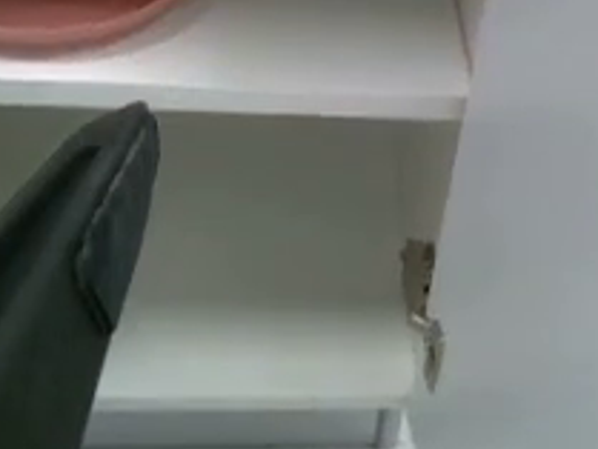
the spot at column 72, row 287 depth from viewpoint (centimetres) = 10
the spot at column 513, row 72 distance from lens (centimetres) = 42
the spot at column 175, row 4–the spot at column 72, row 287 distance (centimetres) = 45
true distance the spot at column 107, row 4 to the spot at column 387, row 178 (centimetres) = 35
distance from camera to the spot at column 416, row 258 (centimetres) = 64
